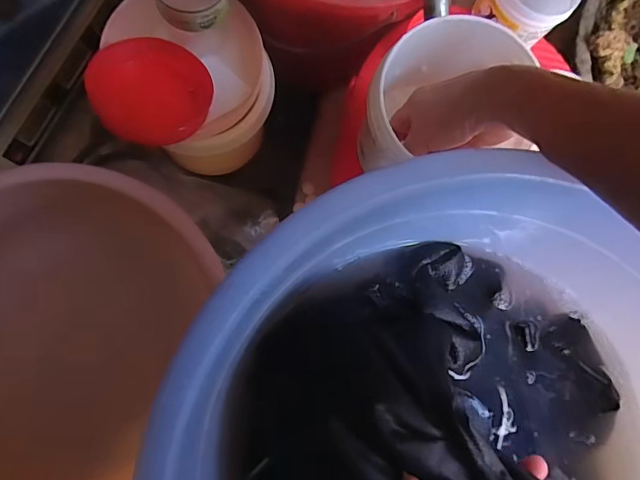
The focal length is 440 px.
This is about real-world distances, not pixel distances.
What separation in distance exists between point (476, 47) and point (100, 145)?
1.610ft

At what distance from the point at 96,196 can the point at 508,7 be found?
46.2 cm

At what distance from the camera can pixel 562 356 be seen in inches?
14.82

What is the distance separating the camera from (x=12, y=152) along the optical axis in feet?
1.68

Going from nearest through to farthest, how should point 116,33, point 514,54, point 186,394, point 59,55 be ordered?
1. point 186,394
2. point 514,54
3. point 116,33
4. point 59,55

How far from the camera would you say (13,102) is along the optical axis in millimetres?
500

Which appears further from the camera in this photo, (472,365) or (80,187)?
(80,187)

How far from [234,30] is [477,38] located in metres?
0.25

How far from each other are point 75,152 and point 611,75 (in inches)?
25.94

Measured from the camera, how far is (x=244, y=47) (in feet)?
1.57

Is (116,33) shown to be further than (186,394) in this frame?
Yes

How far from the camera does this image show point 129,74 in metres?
0.40

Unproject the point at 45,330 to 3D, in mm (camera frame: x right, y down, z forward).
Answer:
(-383, 126, 587)

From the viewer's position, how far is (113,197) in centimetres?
47.8

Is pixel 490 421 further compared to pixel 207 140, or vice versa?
pixel 207 140

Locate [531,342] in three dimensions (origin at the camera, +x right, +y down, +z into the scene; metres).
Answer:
(0.168, 0.082, 0.375)

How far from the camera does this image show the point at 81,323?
64.0 centimetres

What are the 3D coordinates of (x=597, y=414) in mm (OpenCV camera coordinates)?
(216, 137, 371)

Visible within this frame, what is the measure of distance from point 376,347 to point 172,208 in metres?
0.29

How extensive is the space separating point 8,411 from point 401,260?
1.794 feet

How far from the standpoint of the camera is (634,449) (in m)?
0.38

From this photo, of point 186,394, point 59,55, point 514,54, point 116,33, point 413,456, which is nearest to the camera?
point 186,394

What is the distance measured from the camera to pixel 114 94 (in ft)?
1.27
